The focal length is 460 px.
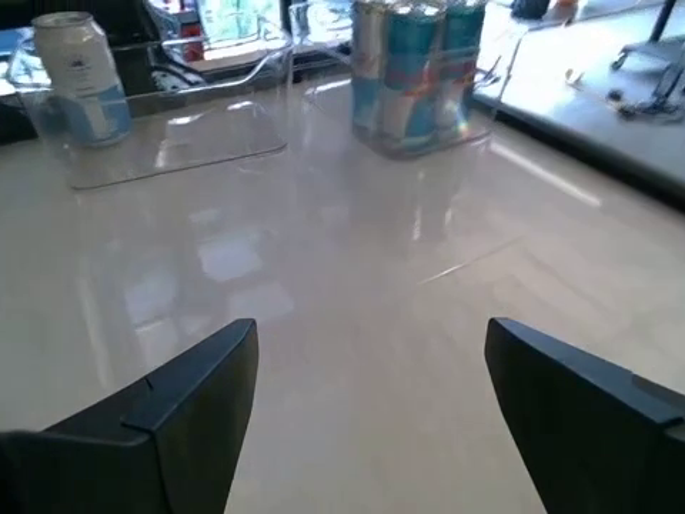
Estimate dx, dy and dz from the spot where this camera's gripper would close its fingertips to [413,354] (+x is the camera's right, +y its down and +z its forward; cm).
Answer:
(3.6, 4.3, 18.6)

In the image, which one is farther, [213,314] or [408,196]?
[408,196]

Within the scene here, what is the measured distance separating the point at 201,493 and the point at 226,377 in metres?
0.019

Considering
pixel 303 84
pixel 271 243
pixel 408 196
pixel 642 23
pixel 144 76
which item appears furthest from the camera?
pixel 642 23

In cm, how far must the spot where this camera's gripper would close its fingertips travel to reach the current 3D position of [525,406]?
3.5

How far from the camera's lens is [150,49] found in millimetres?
554

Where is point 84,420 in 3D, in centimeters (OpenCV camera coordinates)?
(-3.4, 2.2, 6.0)

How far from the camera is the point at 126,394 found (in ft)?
0.223

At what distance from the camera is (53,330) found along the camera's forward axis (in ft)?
1.014

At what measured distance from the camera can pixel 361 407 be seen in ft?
0.874

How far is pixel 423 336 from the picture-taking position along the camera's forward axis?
0.307 m

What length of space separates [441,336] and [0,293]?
322 mm

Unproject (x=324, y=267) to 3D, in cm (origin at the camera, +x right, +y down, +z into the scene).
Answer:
(-1.4, 0.8, 36.0)

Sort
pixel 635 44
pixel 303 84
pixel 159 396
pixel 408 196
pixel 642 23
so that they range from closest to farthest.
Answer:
pixel 159 396
pixel 408 196
pixel 303 84
pixel 635 44
pixel 642 23

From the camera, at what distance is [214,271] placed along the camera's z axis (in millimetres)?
356

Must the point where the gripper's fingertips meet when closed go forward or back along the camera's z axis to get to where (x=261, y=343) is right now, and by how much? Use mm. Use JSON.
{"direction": "forward", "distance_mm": 193}

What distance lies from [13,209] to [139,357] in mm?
244

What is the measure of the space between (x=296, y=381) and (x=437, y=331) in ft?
0.326

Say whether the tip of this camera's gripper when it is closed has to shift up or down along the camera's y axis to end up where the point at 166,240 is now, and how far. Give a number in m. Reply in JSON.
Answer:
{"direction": "up", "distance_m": 0.033}

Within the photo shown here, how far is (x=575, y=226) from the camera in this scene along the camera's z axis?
0.402m

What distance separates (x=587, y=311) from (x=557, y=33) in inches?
180.68

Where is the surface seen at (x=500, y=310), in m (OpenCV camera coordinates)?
(0.110, 0.037, 0.326)

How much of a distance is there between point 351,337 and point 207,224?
0.583 feet

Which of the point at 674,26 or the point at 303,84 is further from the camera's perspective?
the point at 674,26

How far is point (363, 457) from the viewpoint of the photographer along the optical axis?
0.799ft

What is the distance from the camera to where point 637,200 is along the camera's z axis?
0.435 meters

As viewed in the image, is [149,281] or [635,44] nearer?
[149,281]
